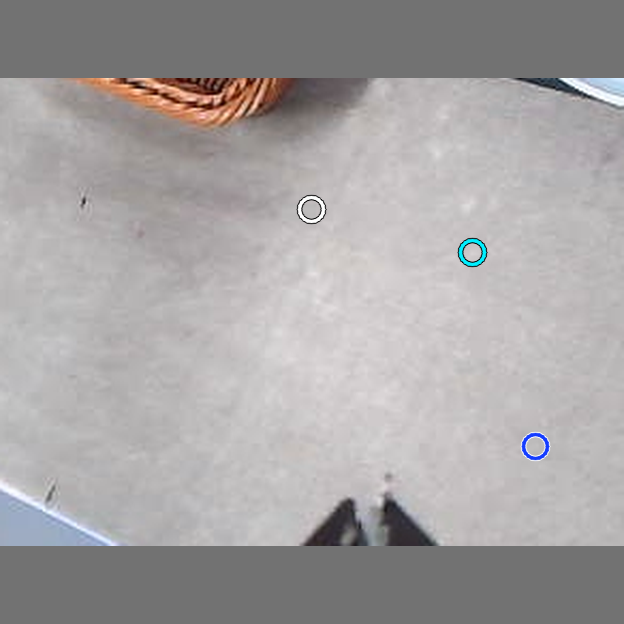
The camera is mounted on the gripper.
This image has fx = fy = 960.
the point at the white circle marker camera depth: 48.1 centimeters
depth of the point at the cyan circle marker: 44.3 centimeters
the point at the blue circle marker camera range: 40.6 centimeters
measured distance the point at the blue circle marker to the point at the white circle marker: 16.3 centimeters
